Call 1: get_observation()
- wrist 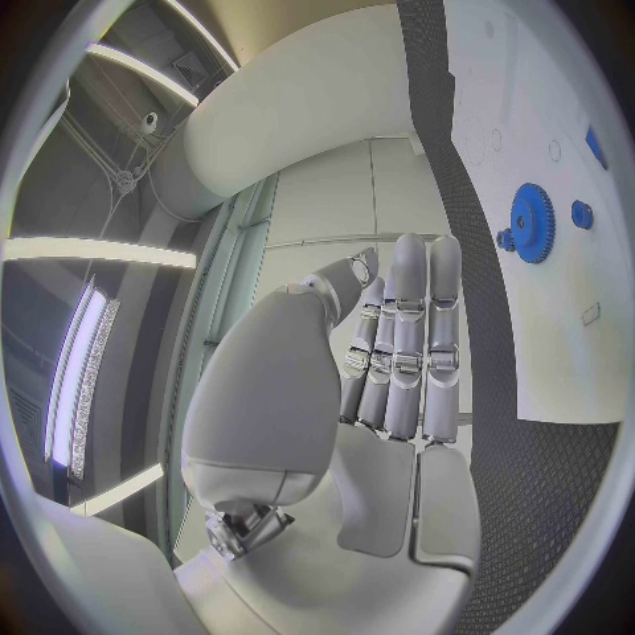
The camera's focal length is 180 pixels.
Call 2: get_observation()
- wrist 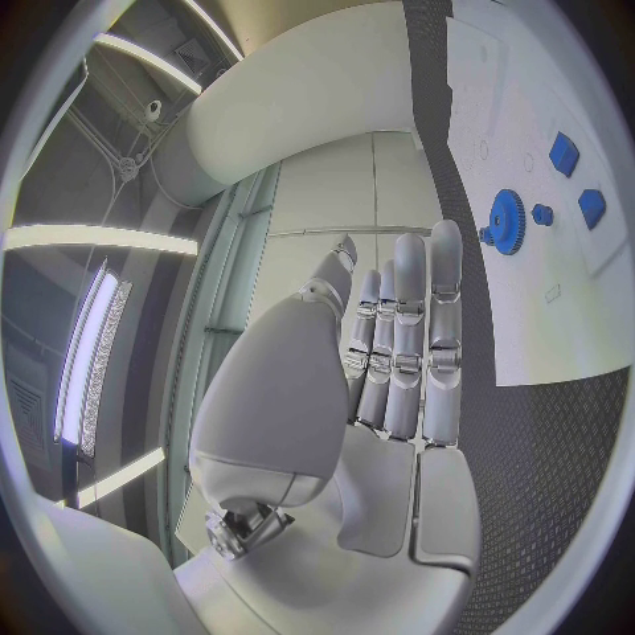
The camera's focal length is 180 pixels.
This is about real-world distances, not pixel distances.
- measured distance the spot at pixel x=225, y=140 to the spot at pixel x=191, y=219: 1.073 m.
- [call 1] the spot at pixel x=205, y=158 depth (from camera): 1.117 m.
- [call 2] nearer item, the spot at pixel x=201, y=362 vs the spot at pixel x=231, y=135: The spot at pixel x=231, y=135.
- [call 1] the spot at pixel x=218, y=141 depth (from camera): 1.022 m.
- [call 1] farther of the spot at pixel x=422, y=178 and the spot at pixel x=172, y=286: The spot at pixel x=172, y=286.
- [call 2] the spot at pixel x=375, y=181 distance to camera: 1.224 m.
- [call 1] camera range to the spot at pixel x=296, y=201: 1.403 m.
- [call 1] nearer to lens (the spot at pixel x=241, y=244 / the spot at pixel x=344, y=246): The spot at pixel x=344, y=246.
